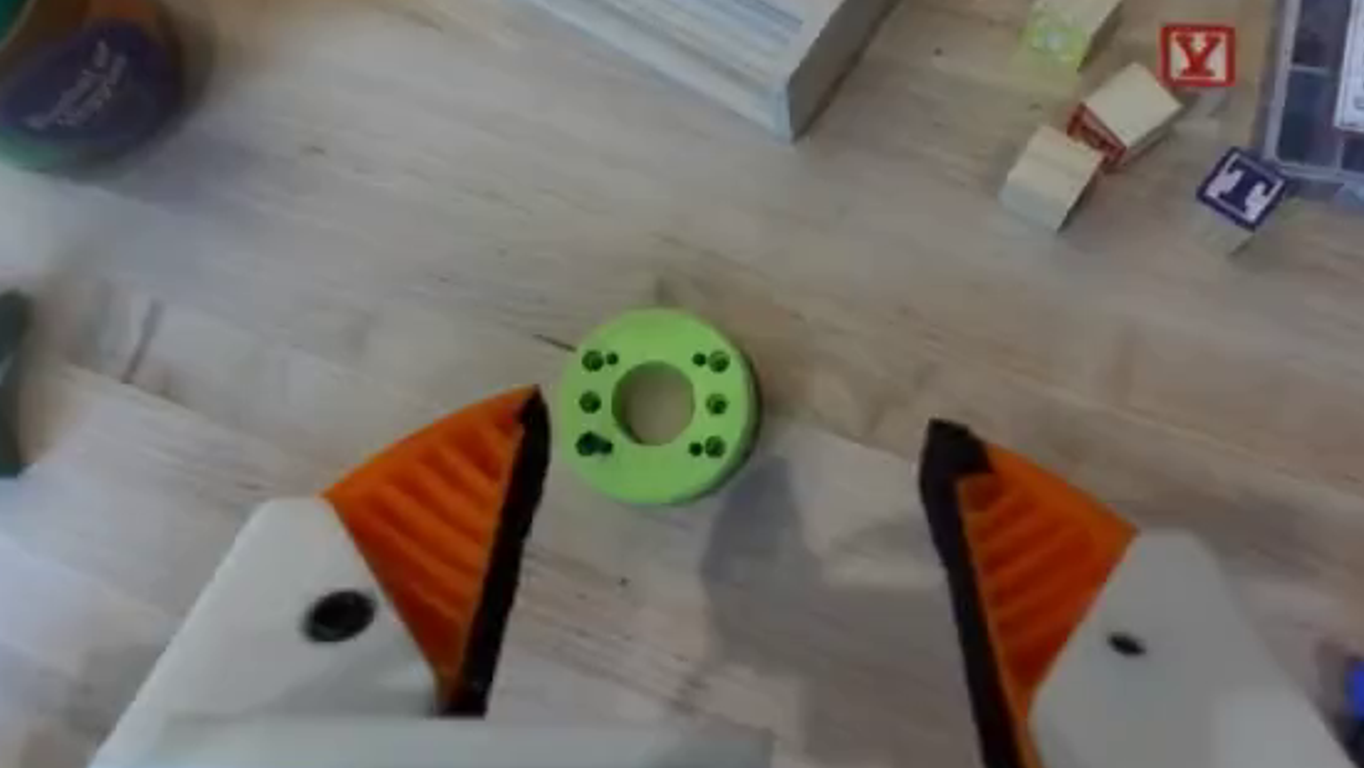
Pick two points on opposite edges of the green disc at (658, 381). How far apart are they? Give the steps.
Physical size ≈ 8.6 cm
Endpoints: (658, 310), (658, 504)
Size in pixels = 504 − 310 = 194 px
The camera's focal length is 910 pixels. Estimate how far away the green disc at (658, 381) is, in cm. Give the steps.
Depth = focal length × physical size / size in pixels = 910 × 8.6 / 194 = 40.3 cm
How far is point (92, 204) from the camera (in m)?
0.482
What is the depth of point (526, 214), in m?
0.447
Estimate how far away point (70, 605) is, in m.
0.439
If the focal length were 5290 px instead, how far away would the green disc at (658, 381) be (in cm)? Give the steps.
Depth = focal length × physical size / size in pixels = 5290 × 8.6 / 194 = 234.5 cm
